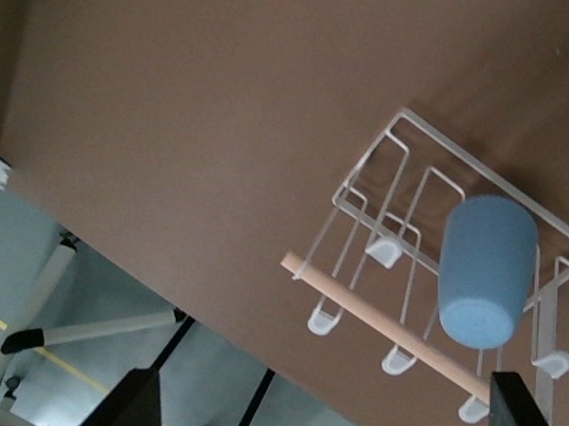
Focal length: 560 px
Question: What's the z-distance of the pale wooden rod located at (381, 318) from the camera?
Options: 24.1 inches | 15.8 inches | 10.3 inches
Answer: 15.8 inches

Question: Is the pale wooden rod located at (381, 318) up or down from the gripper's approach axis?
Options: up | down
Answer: down

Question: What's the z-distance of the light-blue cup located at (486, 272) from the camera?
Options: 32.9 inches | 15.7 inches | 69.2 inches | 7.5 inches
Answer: 15.7 inches

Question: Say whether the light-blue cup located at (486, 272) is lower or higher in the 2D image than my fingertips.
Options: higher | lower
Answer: higher

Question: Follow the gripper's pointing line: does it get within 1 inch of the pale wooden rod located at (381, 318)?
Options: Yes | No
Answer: No

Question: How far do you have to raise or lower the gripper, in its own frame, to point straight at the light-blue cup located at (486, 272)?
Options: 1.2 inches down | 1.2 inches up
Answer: 1.2 inches down

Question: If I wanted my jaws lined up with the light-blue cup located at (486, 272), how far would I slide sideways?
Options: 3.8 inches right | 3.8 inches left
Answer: 3.8 inches right

